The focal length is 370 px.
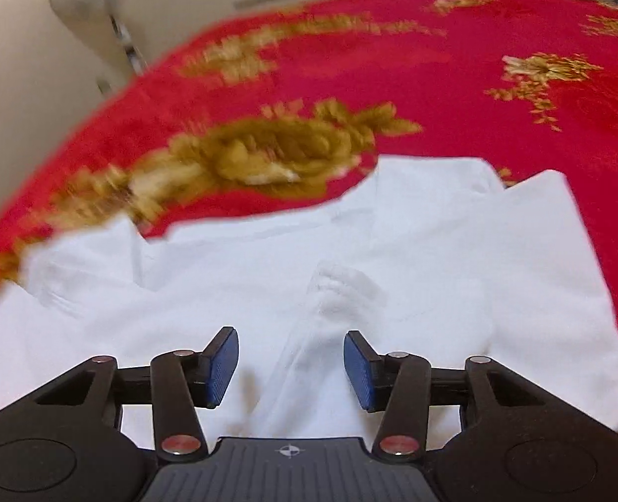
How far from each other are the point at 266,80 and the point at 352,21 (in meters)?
0.38

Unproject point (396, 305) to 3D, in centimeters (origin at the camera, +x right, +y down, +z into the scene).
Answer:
(4.3, 2.6, 17.7)

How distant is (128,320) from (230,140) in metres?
0.26

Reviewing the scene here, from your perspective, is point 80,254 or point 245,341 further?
point 80,254

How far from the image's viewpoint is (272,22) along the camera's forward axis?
93.7cm

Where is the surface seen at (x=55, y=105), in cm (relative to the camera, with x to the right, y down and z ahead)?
(-117.3, -68.3, 133.9)

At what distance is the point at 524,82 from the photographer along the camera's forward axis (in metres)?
0.40

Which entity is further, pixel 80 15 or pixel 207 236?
pixel 80 15

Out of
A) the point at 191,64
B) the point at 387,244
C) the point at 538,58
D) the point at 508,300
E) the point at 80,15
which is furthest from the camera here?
the point at 80,15

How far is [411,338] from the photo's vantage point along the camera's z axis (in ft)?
0.52

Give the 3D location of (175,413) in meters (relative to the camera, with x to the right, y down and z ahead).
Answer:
(-0.026, 0.033, 0.066)

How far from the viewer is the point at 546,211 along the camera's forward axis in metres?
0.19

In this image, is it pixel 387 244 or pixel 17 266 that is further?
pixel 17 266

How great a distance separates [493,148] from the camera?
310 millimetres

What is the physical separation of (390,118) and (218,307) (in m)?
0.28

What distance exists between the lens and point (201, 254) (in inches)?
10.74

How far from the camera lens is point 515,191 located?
21.1cm

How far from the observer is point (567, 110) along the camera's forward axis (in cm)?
34.2

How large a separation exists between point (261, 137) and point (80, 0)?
1.62m

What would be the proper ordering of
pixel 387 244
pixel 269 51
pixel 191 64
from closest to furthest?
pixel 387 244 < pixel 269 51 < pixel 191 64

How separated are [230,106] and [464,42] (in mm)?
428

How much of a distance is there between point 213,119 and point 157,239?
0.24m

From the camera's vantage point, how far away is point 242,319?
0.21m
